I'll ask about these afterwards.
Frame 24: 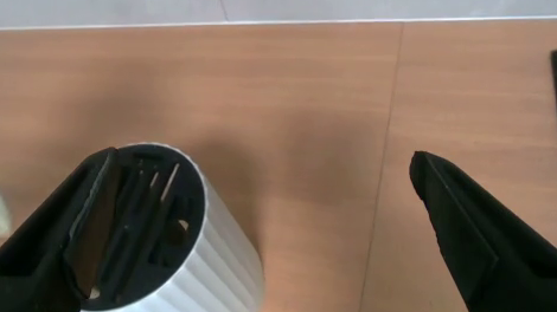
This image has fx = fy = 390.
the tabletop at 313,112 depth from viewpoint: 582mm
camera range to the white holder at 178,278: 262mm
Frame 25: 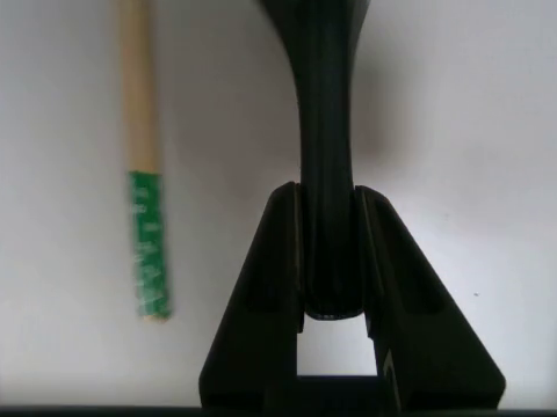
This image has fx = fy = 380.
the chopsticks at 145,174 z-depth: 186mm
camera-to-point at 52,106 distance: 182mm
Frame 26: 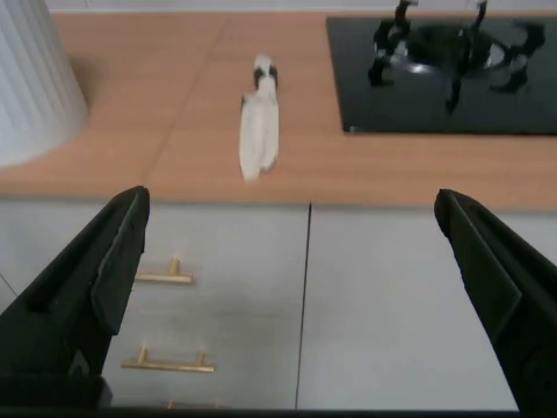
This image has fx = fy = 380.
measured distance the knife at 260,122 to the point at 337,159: 84mm
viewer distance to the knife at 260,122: 368mm
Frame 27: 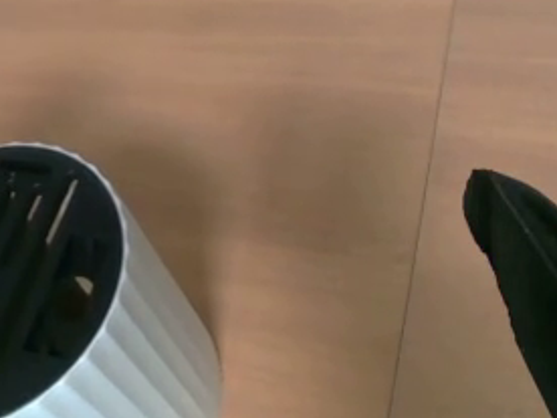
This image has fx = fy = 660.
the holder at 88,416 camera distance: 281mm
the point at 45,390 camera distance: 250mm
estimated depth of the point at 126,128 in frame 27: 588mm
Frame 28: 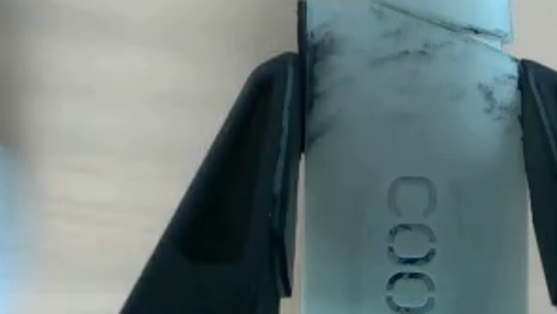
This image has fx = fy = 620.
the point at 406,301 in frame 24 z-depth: 400mm
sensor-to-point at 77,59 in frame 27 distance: 656mm
